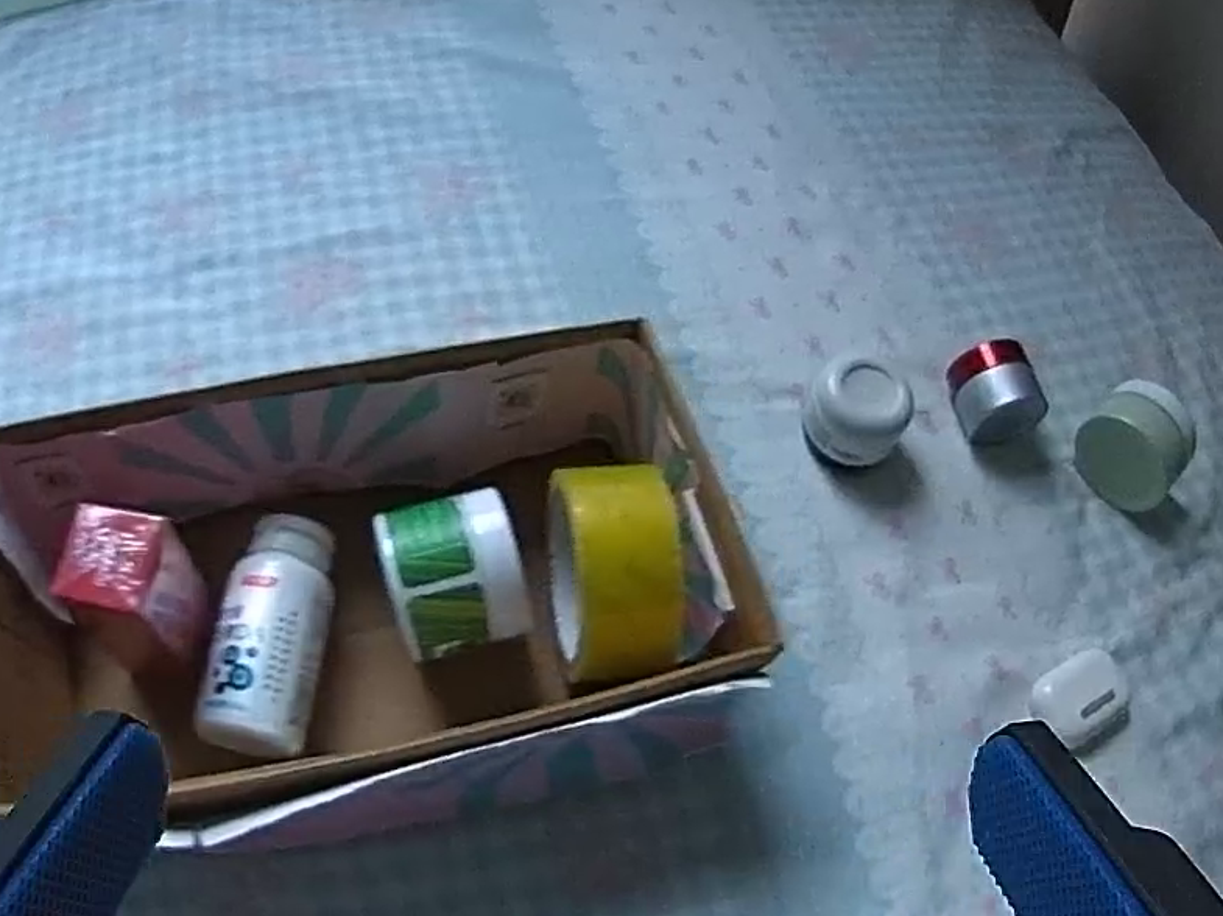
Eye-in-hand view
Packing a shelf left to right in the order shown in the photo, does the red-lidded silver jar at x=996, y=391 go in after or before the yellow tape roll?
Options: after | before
after
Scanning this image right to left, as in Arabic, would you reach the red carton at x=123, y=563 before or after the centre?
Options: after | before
after
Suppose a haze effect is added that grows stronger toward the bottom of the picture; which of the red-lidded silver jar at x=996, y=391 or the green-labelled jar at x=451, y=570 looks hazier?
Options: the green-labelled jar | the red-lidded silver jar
the green-labelled jar
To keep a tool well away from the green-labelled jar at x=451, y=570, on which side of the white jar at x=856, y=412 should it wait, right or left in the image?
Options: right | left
right
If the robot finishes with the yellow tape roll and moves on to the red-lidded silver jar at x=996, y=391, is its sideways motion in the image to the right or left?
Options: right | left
right
